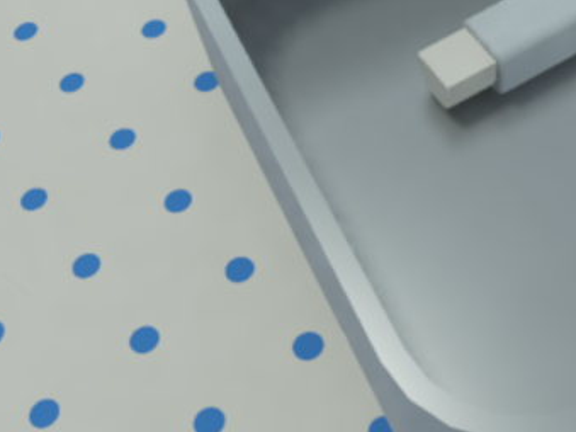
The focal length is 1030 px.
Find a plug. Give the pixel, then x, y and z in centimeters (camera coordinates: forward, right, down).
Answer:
(510,41), at (29.1, 6.3, -4.9)

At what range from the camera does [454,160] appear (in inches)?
11.54

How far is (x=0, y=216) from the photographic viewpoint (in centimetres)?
31.9

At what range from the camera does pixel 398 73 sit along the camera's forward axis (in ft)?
1.035

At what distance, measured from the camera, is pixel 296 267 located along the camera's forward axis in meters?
0.287

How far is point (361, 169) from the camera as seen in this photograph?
29.8 centimetres

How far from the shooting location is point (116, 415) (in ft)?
0.894

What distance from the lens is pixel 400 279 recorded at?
0.275m
